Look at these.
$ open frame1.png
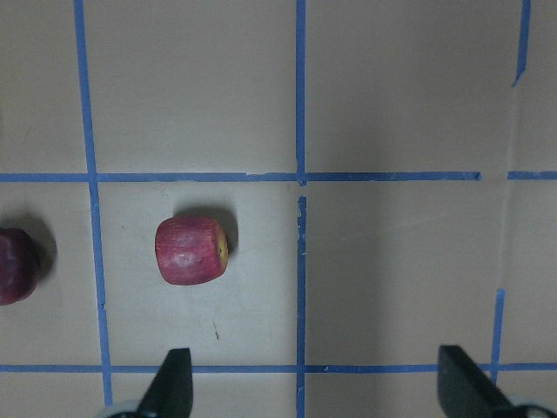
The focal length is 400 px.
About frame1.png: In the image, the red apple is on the left.
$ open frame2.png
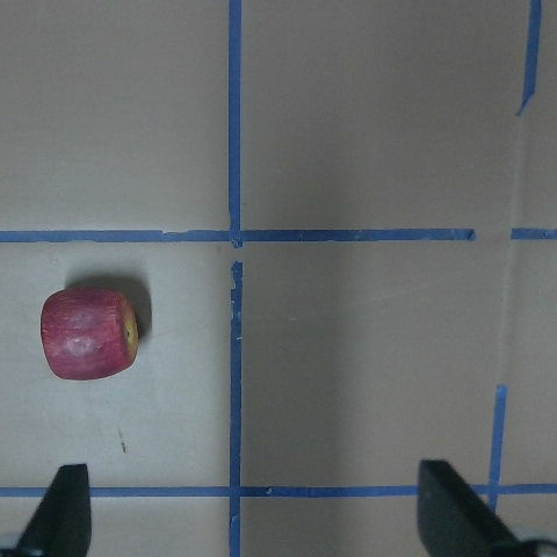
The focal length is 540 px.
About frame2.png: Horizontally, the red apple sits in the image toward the left.
